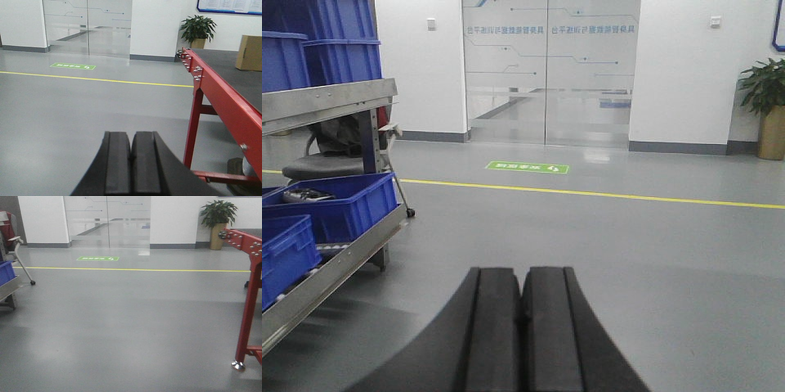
> From this vantage point, how far off is the spot at pixel (10, 156) (m)?
1.46 m
> Estimate how far from the lens the spot at pixel (8, 157) is. Measure in m.
1.45 m
> how far between the desk at (217, 88) and the spot at pixel (206, 88)
Measure in m.
0.12 m
> From where this photo was taken, how far away is the desk at (217, 88) (m)?
0.78 m
> Is the spot at pixel (35, 145) out past 2.7 m from the camera?
no
> The spot at pixel (206, 88) is how far from the camera (m)?
0.90 m
> 5 m — is the spot at pixel (36, 120) closer than that to the camera?
yes
